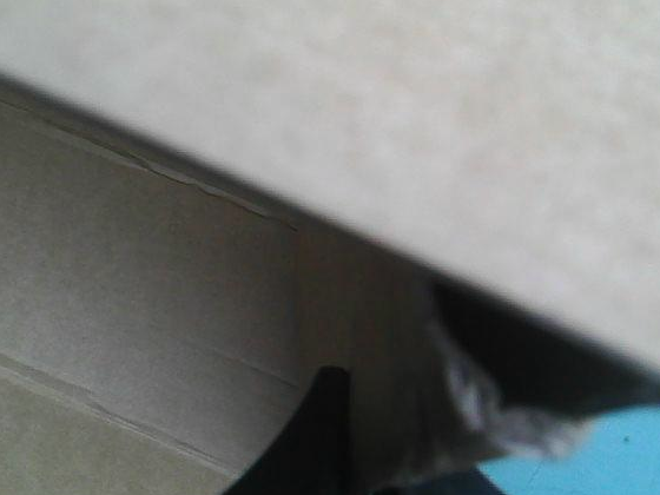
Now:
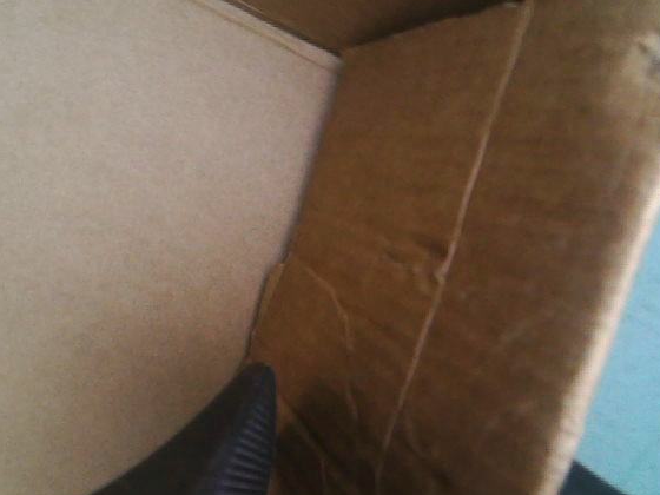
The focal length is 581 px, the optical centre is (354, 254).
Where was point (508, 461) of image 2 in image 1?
on the gripper
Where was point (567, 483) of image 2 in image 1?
on the gripper
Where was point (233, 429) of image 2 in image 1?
on the gripper
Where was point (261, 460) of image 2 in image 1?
on the gripper
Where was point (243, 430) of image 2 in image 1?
on the gripper
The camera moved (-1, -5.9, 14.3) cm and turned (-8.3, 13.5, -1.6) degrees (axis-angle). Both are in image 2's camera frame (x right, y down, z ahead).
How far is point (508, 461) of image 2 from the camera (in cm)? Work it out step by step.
Match in image 1: it moves with the camera, so can't triangulate
Estimated depth ≈ 7.4 cm
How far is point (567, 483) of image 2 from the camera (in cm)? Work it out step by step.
Match in image 1: it moves with the camera, so can't triangulate
Estimated depth ≈ 7.5 cm
